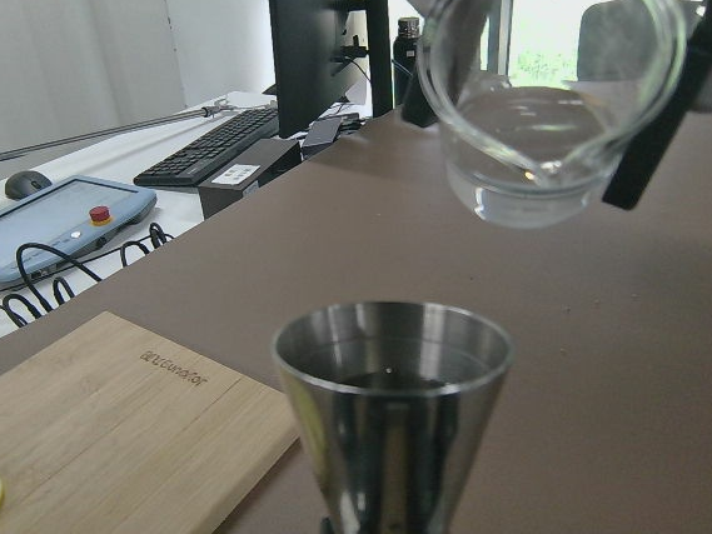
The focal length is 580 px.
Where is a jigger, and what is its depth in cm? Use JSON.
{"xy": [374, 395], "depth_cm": 17.6}
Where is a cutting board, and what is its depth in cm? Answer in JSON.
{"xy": [119, 430], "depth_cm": 40.7}
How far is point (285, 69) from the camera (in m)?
0.854
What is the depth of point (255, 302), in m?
0.563
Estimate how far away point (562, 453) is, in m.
0.386
